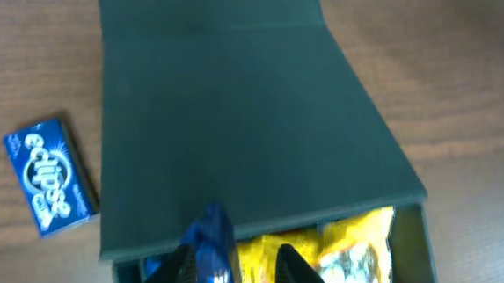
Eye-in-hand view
Tell me which way, left or right, the TCP should go for the small blue packet at (x=42, y=157).
(A) right
(B) left
Answer: B
How much more must the gripper move forward for its fingers to be level with the small blue packet at (x=42, y=157)?
(A) 10.7 centimeters
(B) 23.2 centimeters
Answer: A
